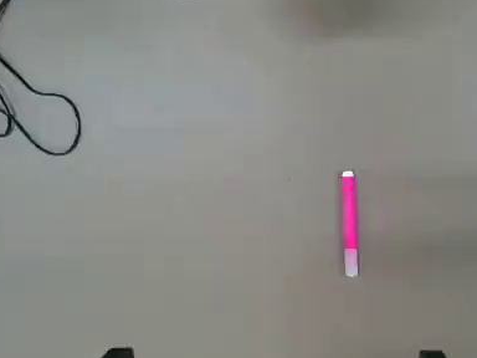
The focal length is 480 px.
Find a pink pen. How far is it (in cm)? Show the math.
Location: (349, 221)
Edge pixels: (347, 170), (352, 276)
Size in the image = sqrt((352 - 347)^2 + (276 - 170)^2) = 106 px
Actual size ≈ 13.4 cm
Distance from the camera = focal length * actual size / size in the image = 480 * 13.4 / 106 = 60.7 cm
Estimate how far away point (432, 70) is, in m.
0.587
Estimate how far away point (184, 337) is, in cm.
63.7
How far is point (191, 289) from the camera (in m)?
0.629
